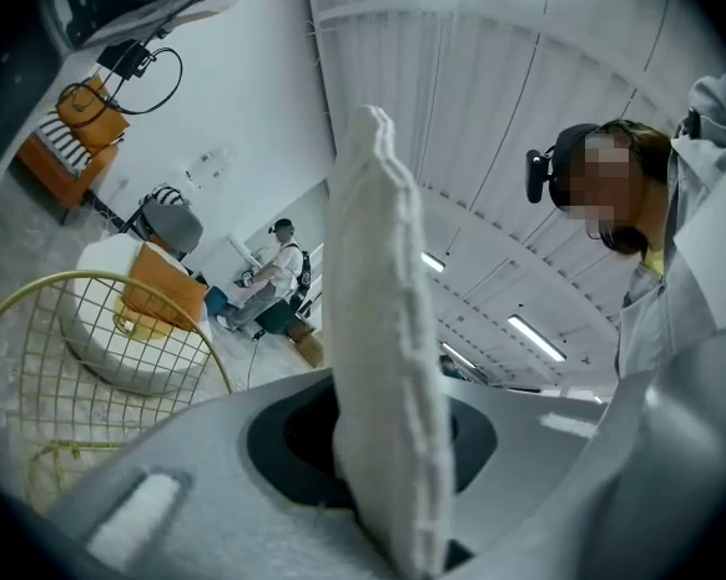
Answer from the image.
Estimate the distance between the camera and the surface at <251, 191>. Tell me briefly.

Roughly 1.93 metres from the viewpoint.

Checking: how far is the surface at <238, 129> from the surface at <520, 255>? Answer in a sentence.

That's roughly 3.32 metres.

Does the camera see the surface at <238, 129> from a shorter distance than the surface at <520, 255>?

Yes

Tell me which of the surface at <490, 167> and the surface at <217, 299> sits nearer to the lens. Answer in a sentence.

The surface at <490, 167> is in front.

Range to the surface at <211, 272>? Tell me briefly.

Estimated at 1.95 metres.

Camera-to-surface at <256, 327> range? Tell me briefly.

Close to 2.89 metres.

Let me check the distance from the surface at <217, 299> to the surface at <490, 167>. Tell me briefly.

Around 3.10 metres.

